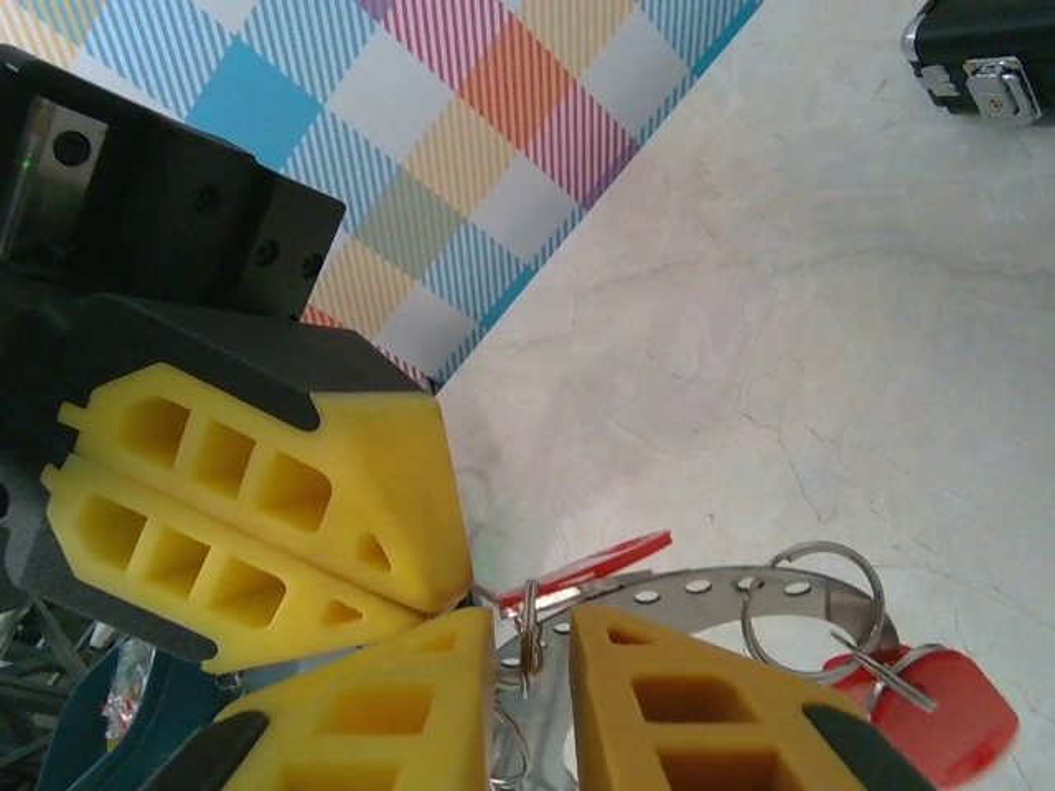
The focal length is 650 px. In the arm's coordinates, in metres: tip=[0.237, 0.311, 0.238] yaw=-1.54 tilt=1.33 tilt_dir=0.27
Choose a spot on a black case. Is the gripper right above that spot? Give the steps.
Black case: at (979, 56)
Where the gripper would land: below the image
Error right in the image ≈ 0.144 m
Error up in the image ≈ 0.295 m
Image right, in the arm's axes = (cos(yaw), sin(yaw)) = (cos(-1.54), sin(-1.54)) = (0.031, -1.000)
Image up, in the arm's axes = (-sin(yaw), cos(yaw)) = (1.000, 0.031)
Move = error right × image right + error up × image up = 0.144 × (0.031, -1.000) + 0.295 × (1.000, 0.031) = (0.299, -0.135) m
New position = tip + move = (0.237, 0.311) + (0.299, -0.135) = (0.536, 0.176) m
Distance to move = √(0.299² + (-0.135)²) = 0.328 m
Lined up (within 0.02 m)? 0.328 ≥ 0.02, so no
